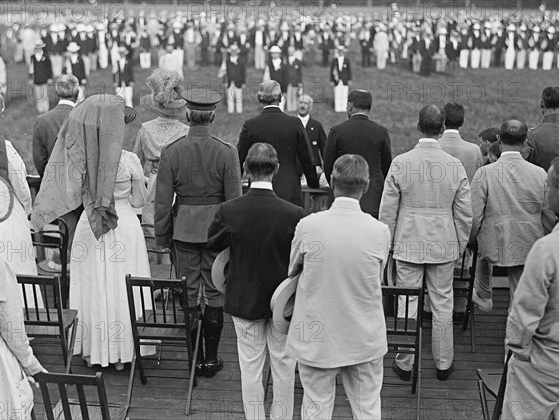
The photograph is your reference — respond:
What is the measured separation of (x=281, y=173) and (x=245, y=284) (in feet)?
7.49

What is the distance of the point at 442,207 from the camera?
17.4 ft

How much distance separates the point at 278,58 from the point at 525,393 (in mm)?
15251

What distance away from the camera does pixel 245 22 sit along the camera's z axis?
27.6m

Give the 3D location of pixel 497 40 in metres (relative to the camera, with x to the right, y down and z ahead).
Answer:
(7.04, -5.47, 25.20)

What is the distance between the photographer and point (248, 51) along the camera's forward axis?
2491cm

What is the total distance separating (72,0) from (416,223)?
133 feet

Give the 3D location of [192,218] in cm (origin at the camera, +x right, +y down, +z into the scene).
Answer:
(-60, 6, 539)

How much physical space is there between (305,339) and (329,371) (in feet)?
0.68

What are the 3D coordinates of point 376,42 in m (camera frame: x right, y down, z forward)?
(3.13, -5.41, 25.29)

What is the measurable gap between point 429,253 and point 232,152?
1.52 meters

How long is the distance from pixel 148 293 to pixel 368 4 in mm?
35417

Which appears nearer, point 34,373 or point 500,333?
point 34,373

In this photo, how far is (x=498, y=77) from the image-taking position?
2380 cm

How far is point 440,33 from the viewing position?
79.7 feet

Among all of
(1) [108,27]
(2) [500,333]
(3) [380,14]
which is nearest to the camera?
(2) [500,333]

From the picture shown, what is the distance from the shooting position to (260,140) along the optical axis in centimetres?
655

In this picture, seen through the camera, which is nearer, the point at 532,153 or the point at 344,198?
the point at 344,198

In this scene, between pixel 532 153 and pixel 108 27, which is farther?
pixel 108 27

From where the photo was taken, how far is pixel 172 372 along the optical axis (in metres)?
5.68

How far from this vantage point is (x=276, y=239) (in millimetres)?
4438

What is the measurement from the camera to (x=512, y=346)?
12.7 ft

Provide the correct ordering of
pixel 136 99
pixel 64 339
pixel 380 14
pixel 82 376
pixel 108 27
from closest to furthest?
pixel 82 376 < pixel 64 339 < pixel 136 99 < pixel 108 27 < pixel 380 14
